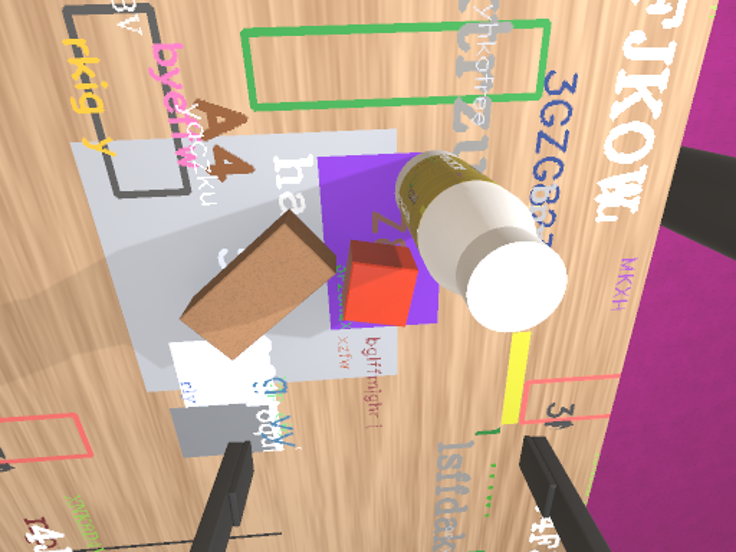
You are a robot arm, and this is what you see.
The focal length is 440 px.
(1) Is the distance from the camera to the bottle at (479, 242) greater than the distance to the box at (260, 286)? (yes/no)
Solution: no
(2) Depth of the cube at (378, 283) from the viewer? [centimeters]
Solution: 22.2 centimeters.
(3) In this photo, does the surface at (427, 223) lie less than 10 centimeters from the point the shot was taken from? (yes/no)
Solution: no
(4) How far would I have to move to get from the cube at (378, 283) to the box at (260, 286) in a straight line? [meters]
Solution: That's roughly 0.061 meters.
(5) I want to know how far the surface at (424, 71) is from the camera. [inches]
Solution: Roughly 8.4 inches.
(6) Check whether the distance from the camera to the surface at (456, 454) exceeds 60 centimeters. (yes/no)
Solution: no
